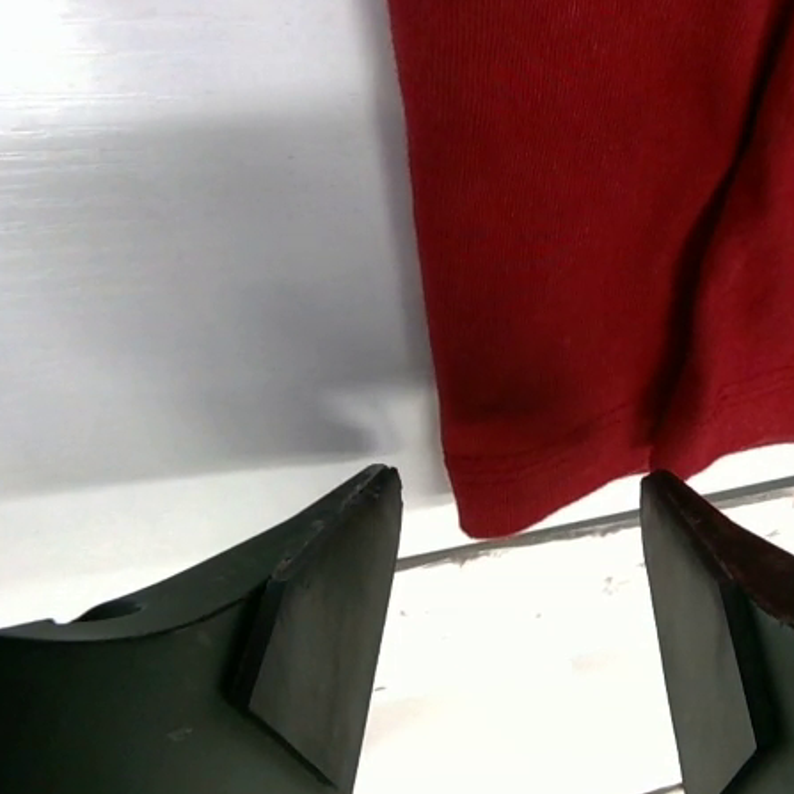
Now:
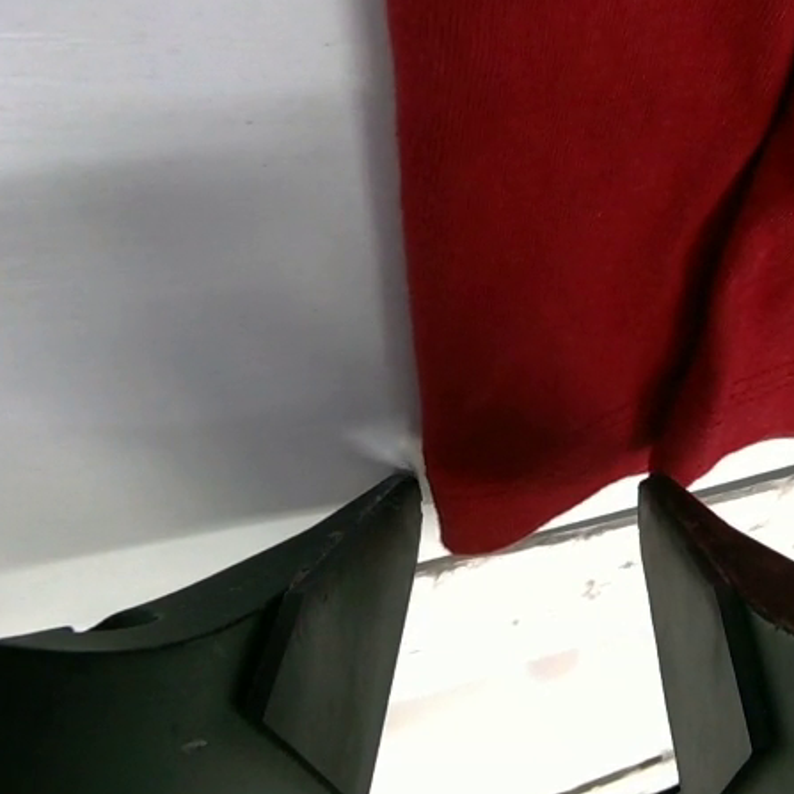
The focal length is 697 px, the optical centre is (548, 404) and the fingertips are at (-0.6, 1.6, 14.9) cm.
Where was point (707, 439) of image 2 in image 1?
[699, 437]
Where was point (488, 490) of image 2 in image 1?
[498, 478]
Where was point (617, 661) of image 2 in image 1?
[644, 666]
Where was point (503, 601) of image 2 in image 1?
[526, 592]
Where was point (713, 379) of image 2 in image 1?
[700, 381]
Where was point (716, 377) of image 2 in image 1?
[703, 379]
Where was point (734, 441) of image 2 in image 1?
[730, 442]
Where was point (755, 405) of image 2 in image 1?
[749, 408]
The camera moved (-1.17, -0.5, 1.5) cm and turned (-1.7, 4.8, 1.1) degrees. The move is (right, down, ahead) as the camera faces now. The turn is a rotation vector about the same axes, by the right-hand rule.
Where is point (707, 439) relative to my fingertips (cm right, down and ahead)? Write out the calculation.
Same point in image 1: (699, 437)
Lens distortion: small
Without the rotation = (699, 437) rotated by (1.7, -4.8, -1.1) degrees = (639, 414)
Parallax in x = 639 - 707 = -68 px
Pixels from centre = 639 - 548 = 91 px
Depth = (focal length * move right - pixels from centre * move ahead) / parallax = (697 * (-1.17) - 91 * 1.5) / (-68) = (-815.49 - 136.5) / (-68) = -951.99 / (-68) = 14.0 cm
Right of the camera = (x - centre x) * depth / focal length = (707 - 548) * 14.0 / 697 = 3.2 cm
Down from the camera = (y - centre y) * depth / focal length = (439 - 404) * 14.0 / 697 = 0.7 cm
Offset = (right, down, depth) - fingertips = (3.2, 0.7, 14.0) - (-0.6, 1.6, 14.9) = (3.8, -0.9, -0.9) cm
Between the fingers? maybe
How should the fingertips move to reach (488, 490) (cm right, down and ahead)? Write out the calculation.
Same point in image 1: (498, 478)
Lens distortion: small
Without the rotation = (498, 478) rotated by (1.7, -4.8, -1.1) degrees = (440, 459)
Parallax in x = 440 - 488 = -48 px
Pixels from centre = 440 - 548 = -108 px
Depth = (focal length * move right - pixels from centre * move ahead) / parallax = (697 * (-1.17) - (-108) * 1.5) / (-48) = (-815.49 - (-162)) / (-48) = -653.49 / (-48) = 13.6 cm
Right of the camera = (x - centre x) * depth / focal length = (488 - 548) * 13.6 / 697 = -1.2 cm
Down from the camera = (y - centre y) * depth / focal length = (490 - 404) * 13.6 / 697 = 1.7 cm
Offset = (right, down, depth) - fingertips = (-1.2, 1.7, 13.6) - (-0.6, 1.6, 14.9) = (-0.6, 0.1, -1.3) cm
Between the fingers? maybe
